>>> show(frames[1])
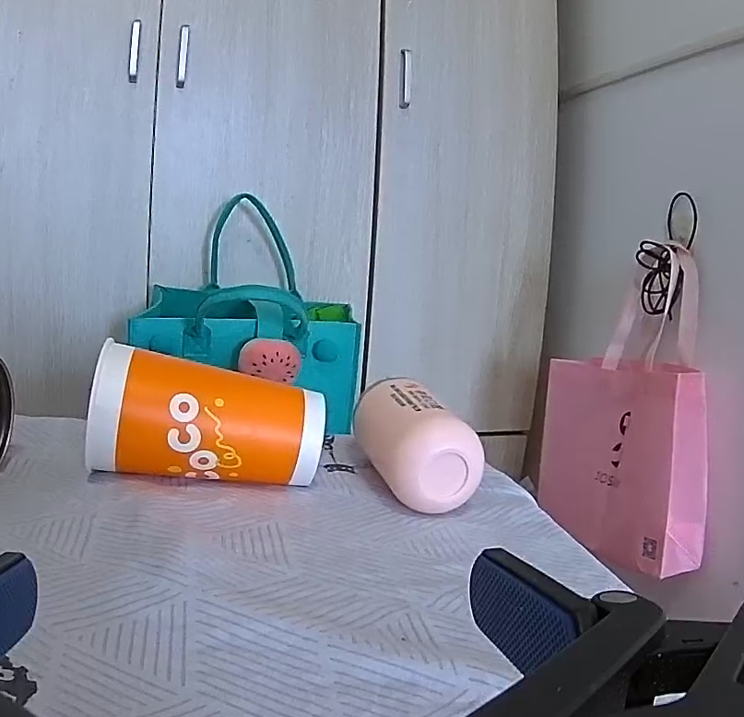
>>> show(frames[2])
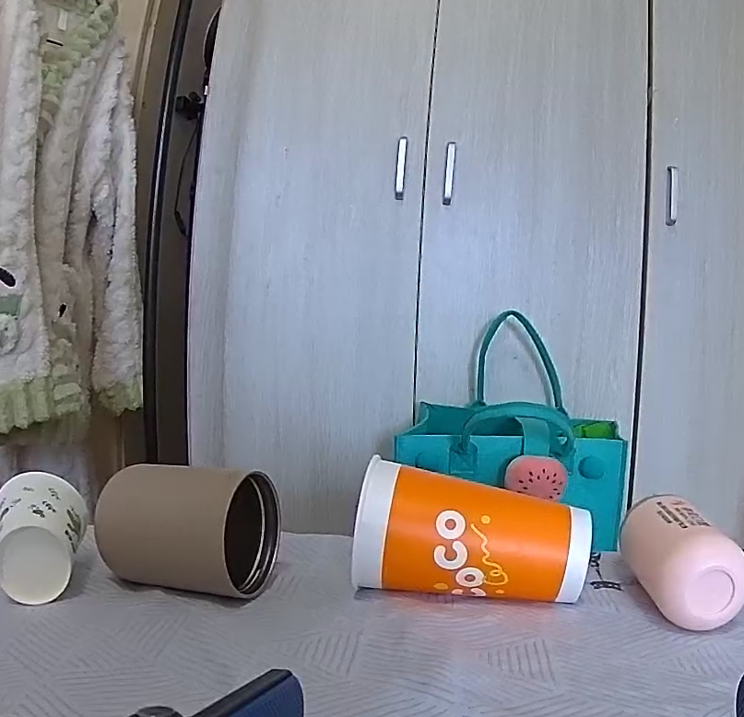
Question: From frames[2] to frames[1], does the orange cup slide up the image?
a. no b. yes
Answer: b. yes

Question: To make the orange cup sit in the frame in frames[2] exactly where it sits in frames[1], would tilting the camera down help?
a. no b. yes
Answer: b. yes

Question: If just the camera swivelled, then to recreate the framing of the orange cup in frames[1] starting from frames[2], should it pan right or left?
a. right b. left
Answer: a. right

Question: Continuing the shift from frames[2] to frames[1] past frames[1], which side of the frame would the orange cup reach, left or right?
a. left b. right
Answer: a. left

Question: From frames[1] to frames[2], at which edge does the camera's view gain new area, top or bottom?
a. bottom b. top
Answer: b. top

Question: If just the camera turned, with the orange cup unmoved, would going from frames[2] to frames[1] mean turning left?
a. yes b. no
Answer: b. no

